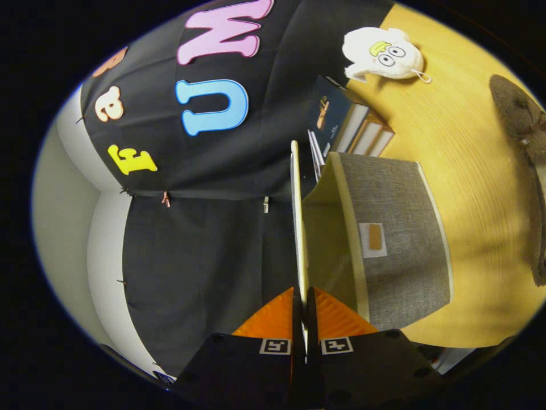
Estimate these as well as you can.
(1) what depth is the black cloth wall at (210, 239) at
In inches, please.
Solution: Somewhere near 42 in.
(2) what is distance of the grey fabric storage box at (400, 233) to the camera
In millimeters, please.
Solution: Maybe 175 mm.
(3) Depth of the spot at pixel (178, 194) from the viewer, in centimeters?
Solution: The depth is 119 cm.
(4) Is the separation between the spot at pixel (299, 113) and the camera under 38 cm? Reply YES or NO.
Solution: NO
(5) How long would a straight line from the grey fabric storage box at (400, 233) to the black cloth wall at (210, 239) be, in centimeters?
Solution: 107 cm or so.
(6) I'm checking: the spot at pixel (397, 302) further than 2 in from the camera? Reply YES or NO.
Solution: YES
